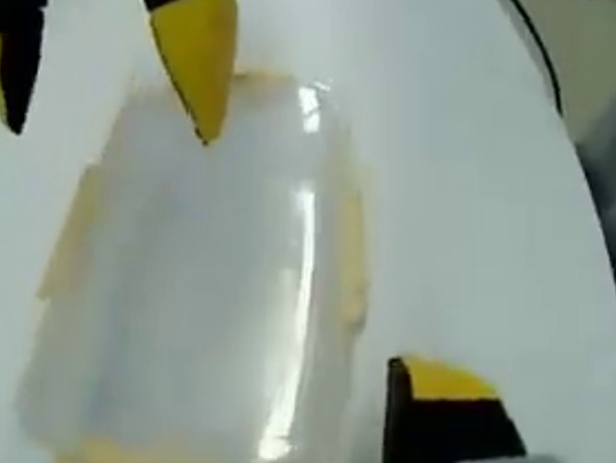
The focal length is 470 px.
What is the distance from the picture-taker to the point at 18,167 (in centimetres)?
28.3

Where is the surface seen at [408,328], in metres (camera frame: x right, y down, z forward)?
(0.053, 0.049, 0.228)

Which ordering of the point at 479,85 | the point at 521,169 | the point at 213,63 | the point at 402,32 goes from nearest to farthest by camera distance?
1. the point at 213,63
2. the point at 521,169
3. the point at 479,85
4. the point at 402,32

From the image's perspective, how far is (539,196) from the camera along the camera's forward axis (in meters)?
0.267

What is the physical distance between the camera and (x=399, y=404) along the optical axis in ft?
0.333

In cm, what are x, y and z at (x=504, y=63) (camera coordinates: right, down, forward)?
(16.3, -11.7, 32.8)

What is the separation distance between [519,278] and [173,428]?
19.0 cm

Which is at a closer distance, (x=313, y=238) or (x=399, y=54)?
(x=313, y=238)

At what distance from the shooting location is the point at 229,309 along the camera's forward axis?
0.234m

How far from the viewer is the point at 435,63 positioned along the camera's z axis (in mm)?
329

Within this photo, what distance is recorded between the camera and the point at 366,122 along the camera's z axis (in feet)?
0.982

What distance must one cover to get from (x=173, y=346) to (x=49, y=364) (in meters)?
0.067

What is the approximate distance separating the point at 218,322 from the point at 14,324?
0.116 m

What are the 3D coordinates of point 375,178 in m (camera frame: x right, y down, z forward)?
(0.041, -0.030, 0.277)

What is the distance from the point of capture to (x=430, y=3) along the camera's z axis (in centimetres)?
37.3

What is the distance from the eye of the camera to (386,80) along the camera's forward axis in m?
0.320

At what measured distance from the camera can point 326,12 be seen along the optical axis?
1.207 feet

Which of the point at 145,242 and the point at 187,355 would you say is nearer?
the point at 187,355

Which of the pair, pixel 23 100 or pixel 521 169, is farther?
pixel 521 169

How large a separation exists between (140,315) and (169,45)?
0.150 m

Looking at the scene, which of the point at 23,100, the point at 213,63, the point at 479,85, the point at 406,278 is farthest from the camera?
the point at 479,85

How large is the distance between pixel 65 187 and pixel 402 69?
252mm

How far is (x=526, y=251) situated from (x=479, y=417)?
0.608ft
